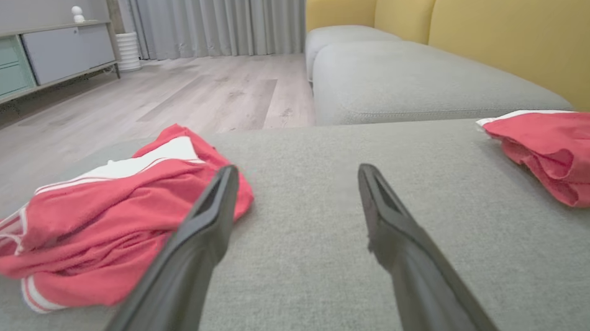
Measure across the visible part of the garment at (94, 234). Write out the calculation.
Actual size ~ 20.1 cm
Opposite edges: (21, 285), (215, 150)
Size in pixels = sqrt((215 - 21)**2 + (285 - 150)**2) = 236 px
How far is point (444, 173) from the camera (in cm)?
31.5
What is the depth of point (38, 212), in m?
0.209
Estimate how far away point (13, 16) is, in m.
2.013
